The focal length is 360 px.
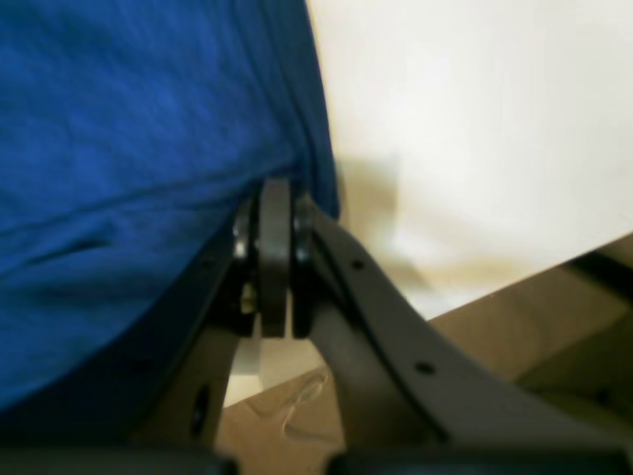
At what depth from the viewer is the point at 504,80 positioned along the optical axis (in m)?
0.134

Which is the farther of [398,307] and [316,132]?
[316,132]

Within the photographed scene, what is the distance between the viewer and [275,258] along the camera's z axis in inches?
3.53

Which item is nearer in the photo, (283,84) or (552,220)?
(283,84)

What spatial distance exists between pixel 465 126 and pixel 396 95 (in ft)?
0.097

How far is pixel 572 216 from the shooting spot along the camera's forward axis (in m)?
0.160

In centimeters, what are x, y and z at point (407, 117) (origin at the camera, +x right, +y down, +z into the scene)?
(3.2, -4.3, 13.2)

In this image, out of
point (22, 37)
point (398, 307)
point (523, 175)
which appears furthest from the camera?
point (523, 175)

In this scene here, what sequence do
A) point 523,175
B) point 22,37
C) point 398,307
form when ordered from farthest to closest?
1. point 523,175
2. point 22,37
3. point 398,307

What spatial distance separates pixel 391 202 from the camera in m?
0.144

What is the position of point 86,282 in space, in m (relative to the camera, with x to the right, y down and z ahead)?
(-0.082, 0.016, 0.121)

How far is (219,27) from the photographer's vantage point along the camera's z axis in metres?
0.108

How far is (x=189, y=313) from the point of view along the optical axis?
0.068 m

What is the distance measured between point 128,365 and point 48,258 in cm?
8.9

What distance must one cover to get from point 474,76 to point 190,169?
4.05 inches

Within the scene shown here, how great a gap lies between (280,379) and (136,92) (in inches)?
5.11

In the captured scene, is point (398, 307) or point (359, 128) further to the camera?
point (359, 128)

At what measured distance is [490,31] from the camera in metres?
0.126

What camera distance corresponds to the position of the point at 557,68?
0.445 feet

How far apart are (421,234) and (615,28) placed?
95 mm

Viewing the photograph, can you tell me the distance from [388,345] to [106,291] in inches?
4.20

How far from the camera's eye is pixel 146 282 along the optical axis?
0.125 m

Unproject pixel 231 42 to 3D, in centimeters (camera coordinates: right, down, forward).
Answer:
(-2.6, -5.9, 10.8)
